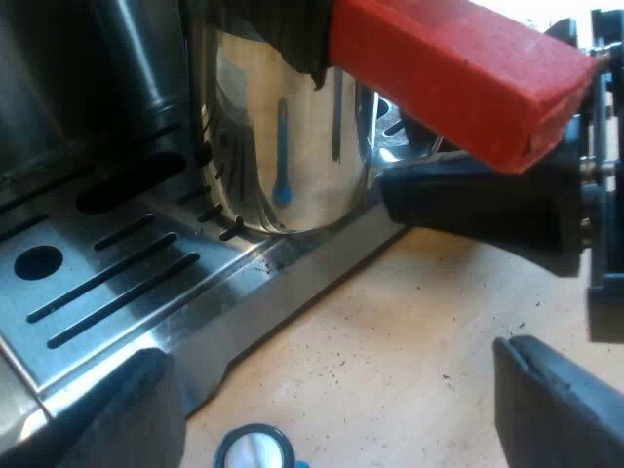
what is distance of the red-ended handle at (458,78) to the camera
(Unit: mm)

About 101 millimeters.

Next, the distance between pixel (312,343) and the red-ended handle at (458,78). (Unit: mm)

They're about 204 millimeters apart.

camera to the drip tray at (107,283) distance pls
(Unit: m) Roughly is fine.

Roughly 0.24 meters from the viewpoint.

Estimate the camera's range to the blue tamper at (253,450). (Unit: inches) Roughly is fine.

Maybe 7 inches.

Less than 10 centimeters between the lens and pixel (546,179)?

nope

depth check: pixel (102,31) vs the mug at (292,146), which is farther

Pixel (102,31) is farther.

